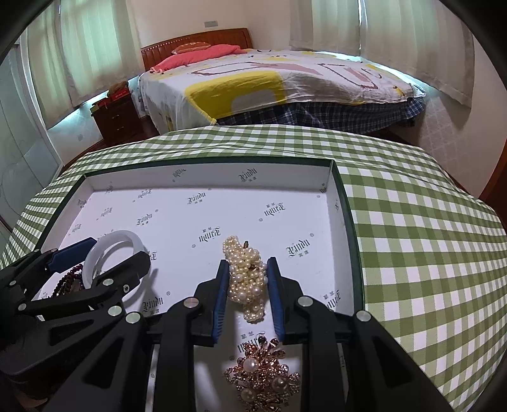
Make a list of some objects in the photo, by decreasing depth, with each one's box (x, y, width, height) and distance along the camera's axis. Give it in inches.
1. brown wooden nightstand: [91, 93, 52, 53]; 57.9 in
2. bed: [139, 29, 286, 105]; 15.2 in
3. white box: [37, 157, 326, 255]; 6.4 in

